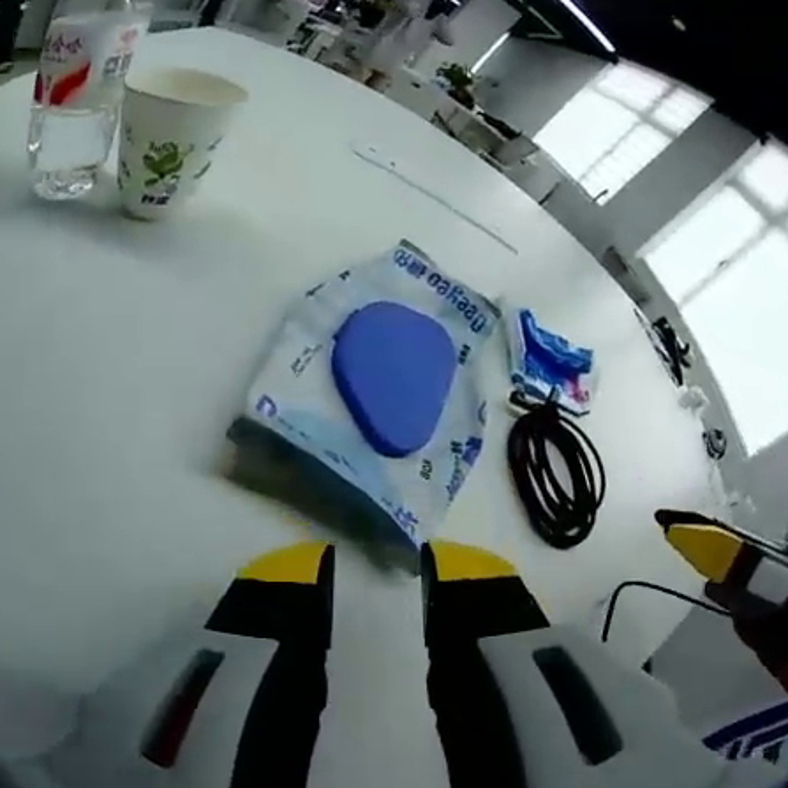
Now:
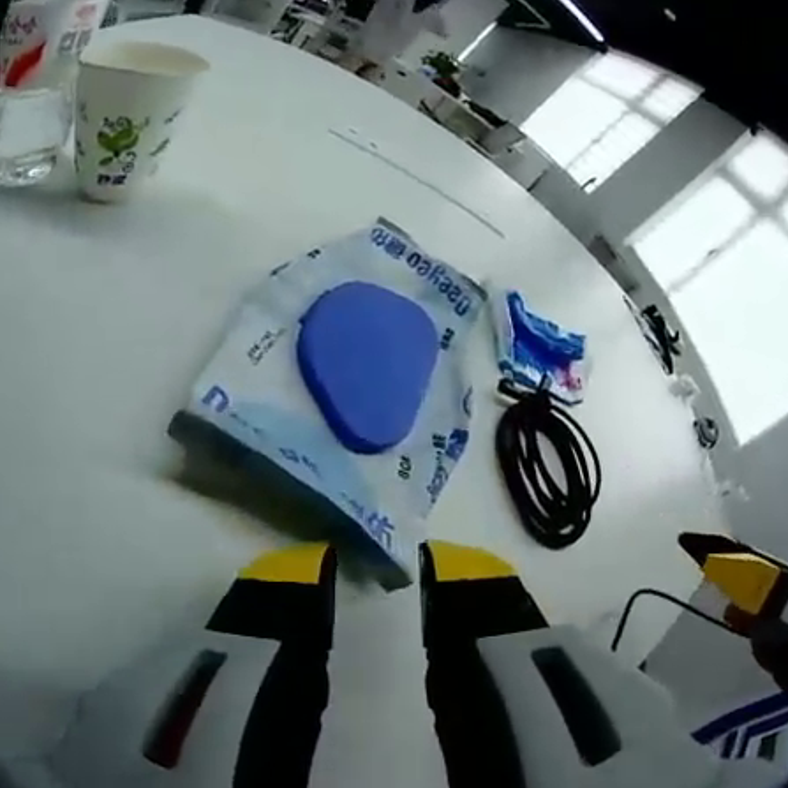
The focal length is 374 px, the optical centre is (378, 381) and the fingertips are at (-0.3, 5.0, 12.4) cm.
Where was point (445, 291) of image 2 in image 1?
[462, 310]
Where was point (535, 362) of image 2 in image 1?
[544, 375]
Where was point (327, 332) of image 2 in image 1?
[358, 348]
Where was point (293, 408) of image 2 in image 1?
[330, 415]
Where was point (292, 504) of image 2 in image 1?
[337, 500]
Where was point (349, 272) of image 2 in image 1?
[376, 292]
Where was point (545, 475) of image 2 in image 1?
[553, 480]
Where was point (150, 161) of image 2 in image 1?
[192, 183]
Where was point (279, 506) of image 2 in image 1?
[326, 502]
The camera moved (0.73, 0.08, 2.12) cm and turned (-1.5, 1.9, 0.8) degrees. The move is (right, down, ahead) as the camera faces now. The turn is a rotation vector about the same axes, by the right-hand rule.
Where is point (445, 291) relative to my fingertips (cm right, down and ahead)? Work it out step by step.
In image 1: (462, 310)
Lens distortion: small
Without the rotation = (462, 310) rotated by (1.5, -1.9, -0.8) degrees = (448, 299)
Shift in y = 299 - 291 = 8 px, too small to triangulate
Depth: about 25.7 cm
Right of the camera: about 4.7 cm
Down from the camera: about -6.3 cm
From the fingertips = (right, down, depth) - fingertips = (4.7, -6.3, 25.7) - (-0.3, 5.0, 12.4) = (5.0, -11.3, 13.3) cm
Between the fingers? no
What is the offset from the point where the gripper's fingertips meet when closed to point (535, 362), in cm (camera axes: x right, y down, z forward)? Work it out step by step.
In image 1: (544, 375)
Lens distortion: small
Without the rotation = (544, 375) rotated by (1.5, -1.9, -0.8) degrees = (529, 363)
Shift in x = 529 - 535 = -6 px, too small to triangulate
Depth: about 31.3 cm
Right of the camera: about 14.0 cm
Down from the camera: about -1.7 cm
From the fingertips = (right, down, depth) - fingertips = (14.0, -1.7, 31.3) - (-0.3, 5.0, 12.4) = (14.3, -6.7, 18.9) cm
Between the fingers? no
